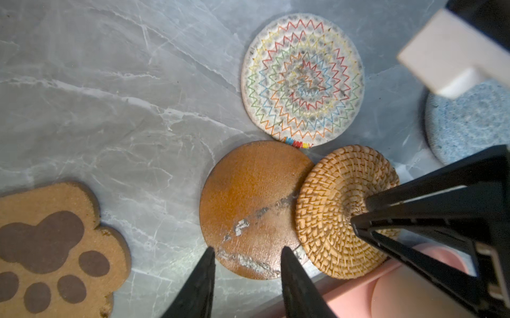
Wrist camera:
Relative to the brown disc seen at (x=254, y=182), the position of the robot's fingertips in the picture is lower.
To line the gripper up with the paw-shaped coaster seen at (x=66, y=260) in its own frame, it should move 14.5 centimetres to the left and 4.6 centimetres down.
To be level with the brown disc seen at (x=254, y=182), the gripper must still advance 6.1 centimetres.
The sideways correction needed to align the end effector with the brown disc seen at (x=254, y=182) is 0.6 centimetres to the right.
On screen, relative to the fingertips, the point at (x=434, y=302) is lower.
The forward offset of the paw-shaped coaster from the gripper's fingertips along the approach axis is 3.3 centimetres.
